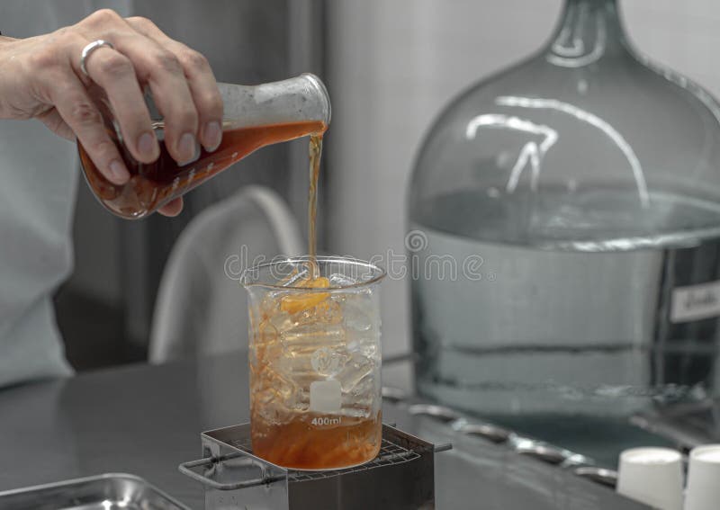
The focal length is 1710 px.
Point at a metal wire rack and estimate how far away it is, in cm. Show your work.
Pixel: (383, 458)
Endpoints: (229, 443), (421, 451)
Size in the image = √((421 − 229)² + (451 − 443)²) = 192 px
Real size ≈ 10.5 cm
Depth = focal length × real size ÷ size in the image = 1710 × 10.5 ÷ 192 = 93.5 cm
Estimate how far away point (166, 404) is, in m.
1.199
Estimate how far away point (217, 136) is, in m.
0.868
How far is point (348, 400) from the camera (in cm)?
89.6
